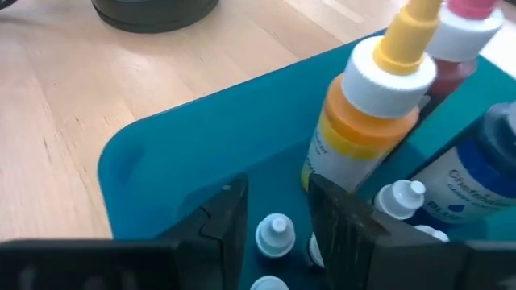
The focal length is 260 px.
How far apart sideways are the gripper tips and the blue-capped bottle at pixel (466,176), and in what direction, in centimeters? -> That's 8.4 cm right.
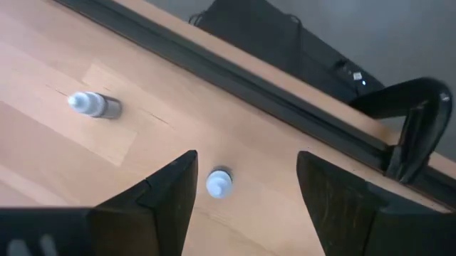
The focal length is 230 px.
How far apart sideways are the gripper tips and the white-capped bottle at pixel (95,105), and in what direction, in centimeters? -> That's 10.3 cm left.
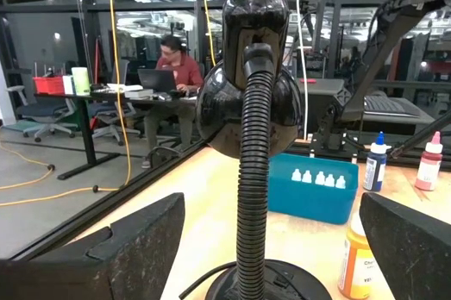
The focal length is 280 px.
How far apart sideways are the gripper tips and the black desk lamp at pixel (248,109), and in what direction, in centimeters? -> That's 1.2 cm left.
